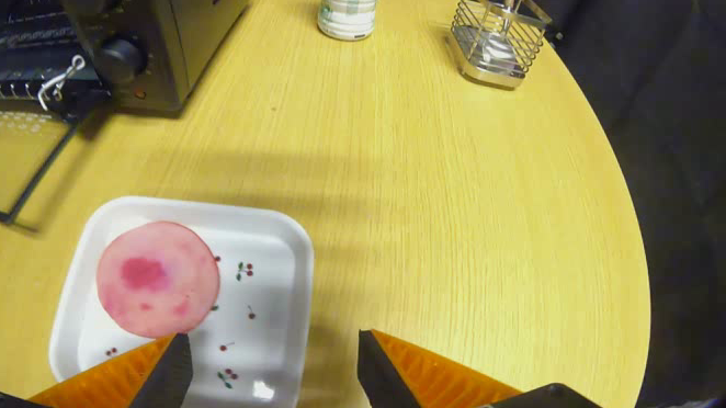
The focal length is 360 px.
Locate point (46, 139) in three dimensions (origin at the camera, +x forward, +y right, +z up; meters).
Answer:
(0.238, -0.294, 0.070)

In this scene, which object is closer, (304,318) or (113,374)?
(113,374)

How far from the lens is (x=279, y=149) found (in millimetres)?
279

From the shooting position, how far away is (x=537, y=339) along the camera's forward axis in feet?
0.763

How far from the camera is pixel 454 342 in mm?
223

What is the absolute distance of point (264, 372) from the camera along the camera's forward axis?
0.195 metres

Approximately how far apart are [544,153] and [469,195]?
0.119 meters

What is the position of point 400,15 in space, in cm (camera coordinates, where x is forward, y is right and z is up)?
(42.8, 6.6, 28.9)

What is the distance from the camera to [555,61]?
43.7cm

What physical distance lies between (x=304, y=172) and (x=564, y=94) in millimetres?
362

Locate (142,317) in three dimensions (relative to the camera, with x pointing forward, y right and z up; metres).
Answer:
(0.193, -0.140, -0.089)

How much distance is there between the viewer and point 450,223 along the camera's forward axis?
0.269 meters

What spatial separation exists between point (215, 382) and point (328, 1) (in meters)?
0.411

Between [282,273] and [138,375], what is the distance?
0.139 meters

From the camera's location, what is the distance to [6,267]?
0.593ft

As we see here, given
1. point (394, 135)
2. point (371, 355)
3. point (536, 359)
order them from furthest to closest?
point (394, 135) → point (536, 359) → point (371, 355)

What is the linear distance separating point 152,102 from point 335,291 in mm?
226

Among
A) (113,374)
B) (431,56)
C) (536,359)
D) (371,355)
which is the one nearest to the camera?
(113,374)

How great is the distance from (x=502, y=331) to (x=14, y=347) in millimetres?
367

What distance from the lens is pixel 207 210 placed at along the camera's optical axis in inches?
9.11

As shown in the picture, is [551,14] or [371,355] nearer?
[371,355]

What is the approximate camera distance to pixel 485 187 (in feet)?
0.962

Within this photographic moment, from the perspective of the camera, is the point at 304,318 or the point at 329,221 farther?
the point at 329,221
